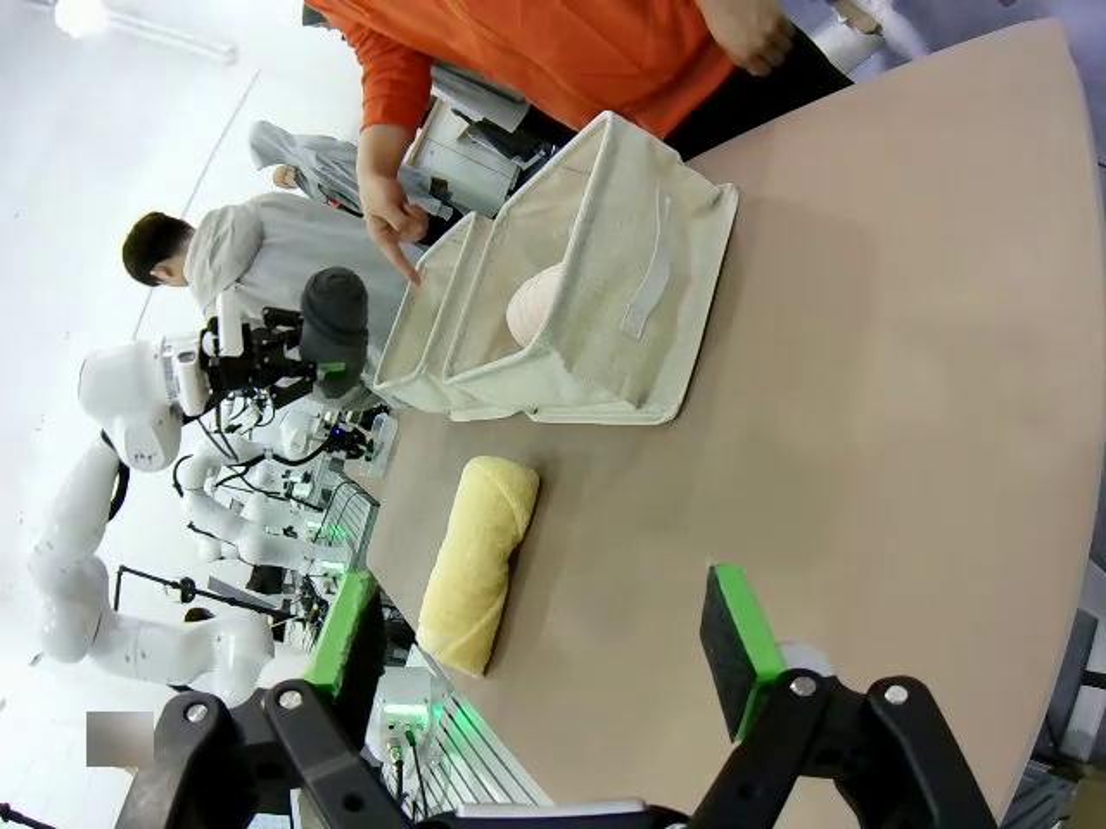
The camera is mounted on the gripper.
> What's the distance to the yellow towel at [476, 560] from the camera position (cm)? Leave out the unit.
59.8
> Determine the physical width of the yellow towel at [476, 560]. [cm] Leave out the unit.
7.7
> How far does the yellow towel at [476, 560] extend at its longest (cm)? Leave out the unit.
21.4
